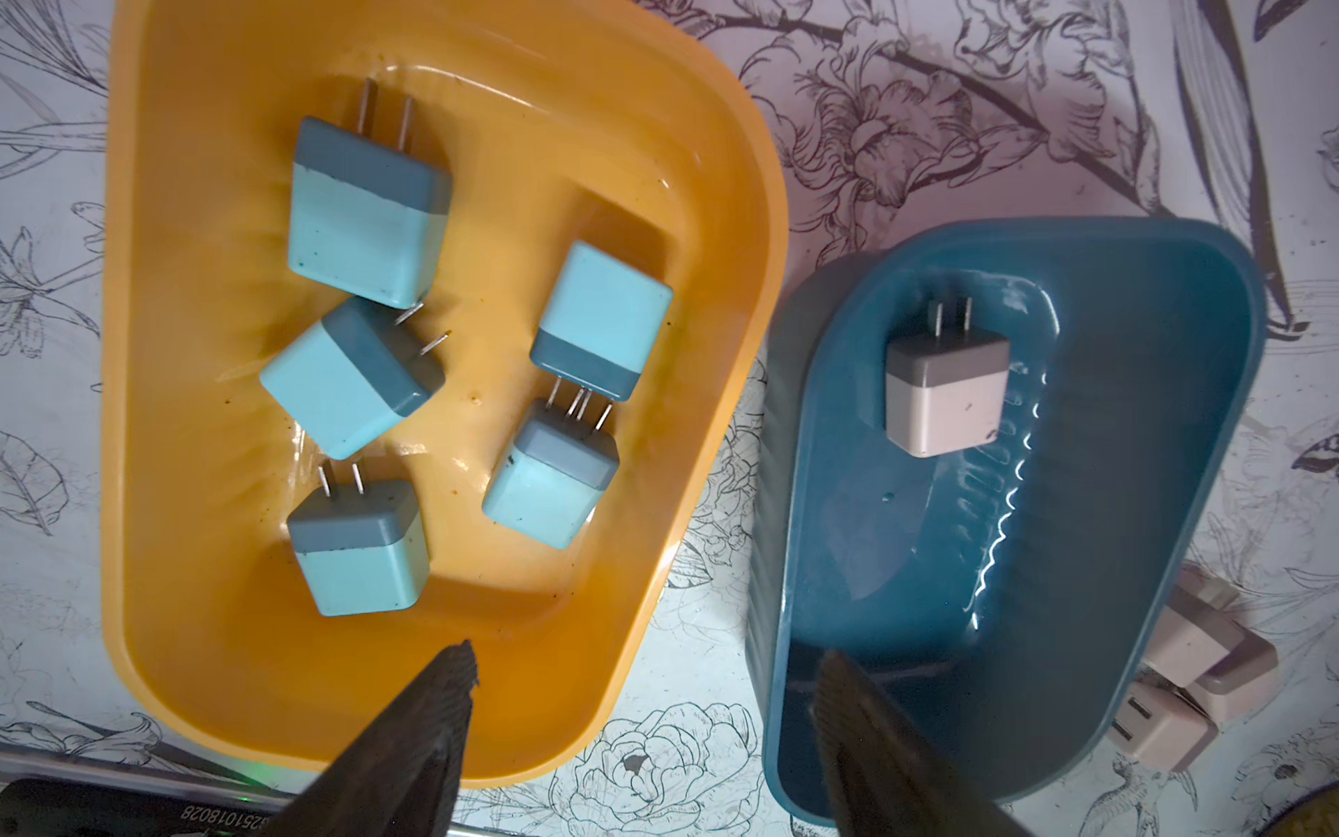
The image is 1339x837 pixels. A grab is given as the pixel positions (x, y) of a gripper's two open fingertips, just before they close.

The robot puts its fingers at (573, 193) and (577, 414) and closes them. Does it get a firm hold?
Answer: Yes

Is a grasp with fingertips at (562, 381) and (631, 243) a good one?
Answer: Yes

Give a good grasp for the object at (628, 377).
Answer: [[575, 422], [620, 192]]

